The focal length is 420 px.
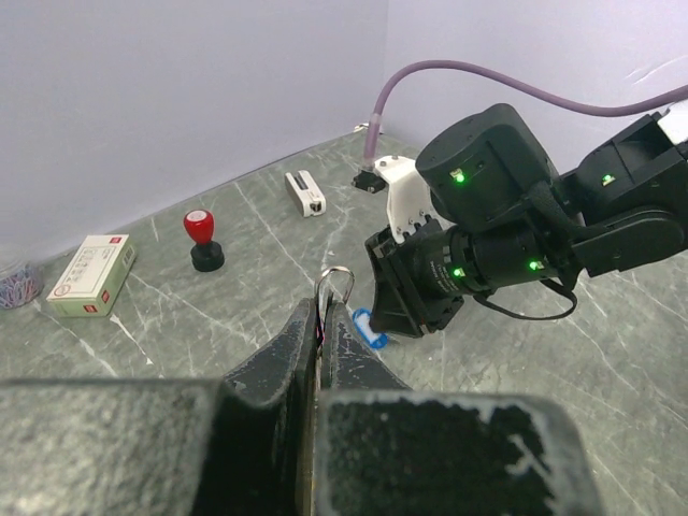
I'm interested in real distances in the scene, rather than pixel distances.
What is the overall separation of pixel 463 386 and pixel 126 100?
0.55 metres

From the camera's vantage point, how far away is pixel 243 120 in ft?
2.31

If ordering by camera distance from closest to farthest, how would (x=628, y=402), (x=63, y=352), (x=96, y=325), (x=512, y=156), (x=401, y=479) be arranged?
1. (x=401, y=479)
2. (x=512, y=156)
3. (x=628, y=402)
4. (x=63, y=352)
5. (x=96, y=325)

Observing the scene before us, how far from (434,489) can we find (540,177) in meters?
0.25

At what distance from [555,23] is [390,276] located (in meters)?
0.51

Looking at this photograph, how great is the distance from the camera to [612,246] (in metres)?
0.25

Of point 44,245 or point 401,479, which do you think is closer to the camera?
point 401,479

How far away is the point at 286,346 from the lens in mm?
97

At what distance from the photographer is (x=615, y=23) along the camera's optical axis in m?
0.55

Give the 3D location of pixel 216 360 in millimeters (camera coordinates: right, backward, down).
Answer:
(-132, -438, 104)

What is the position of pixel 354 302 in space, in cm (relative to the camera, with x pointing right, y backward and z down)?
(1.3, -50.2, 4.9)

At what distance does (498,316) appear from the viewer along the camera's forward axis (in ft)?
1.60

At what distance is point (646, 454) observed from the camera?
365mm

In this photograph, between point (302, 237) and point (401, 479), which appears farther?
point (302, 237)

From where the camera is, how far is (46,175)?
539mm

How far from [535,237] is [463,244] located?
5.4 cm

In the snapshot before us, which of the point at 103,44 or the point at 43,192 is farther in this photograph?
the point at 43,192

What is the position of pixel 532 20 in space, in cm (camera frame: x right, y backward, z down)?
(28.4, -62.3, -36.0)

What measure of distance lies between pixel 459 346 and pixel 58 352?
429 millimetres

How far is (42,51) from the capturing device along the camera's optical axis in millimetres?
472

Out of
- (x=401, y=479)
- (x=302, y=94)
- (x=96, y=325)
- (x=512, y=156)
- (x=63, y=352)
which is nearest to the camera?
(x=401, y=479)

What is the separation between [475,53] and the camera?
70.6cm

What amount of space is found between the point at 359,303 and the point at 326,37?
0.50m
